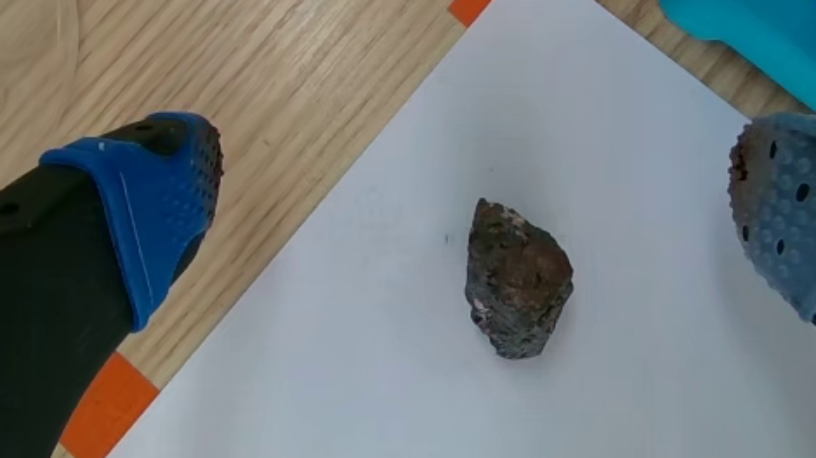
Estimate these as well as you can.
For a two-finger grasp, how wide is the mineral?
0.7in.
